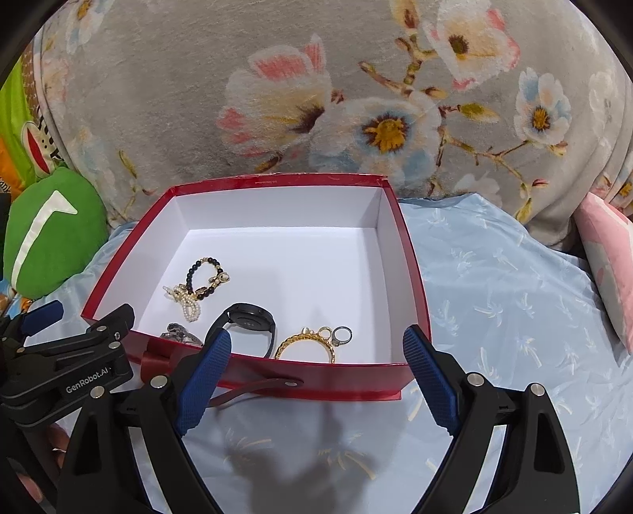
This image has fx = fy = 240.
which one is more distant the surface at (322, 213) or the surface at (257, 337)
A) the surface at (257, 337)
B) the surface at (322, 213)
B)
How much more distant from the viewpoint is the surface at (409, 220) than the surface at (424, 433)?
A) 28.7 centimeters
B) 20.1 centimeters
B)
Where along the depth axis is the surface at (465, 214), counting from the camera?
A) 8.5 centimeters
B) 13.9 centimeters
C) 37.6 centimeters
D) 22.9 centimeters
C)
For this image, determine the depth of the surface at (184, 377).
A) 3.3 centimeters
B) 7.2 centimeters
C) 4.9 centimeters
B)
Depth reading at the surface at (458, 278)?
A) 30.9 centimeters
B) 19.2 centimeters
A)
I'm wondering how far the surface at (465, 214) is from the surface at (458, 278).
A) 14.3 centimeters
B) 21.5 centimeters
A)
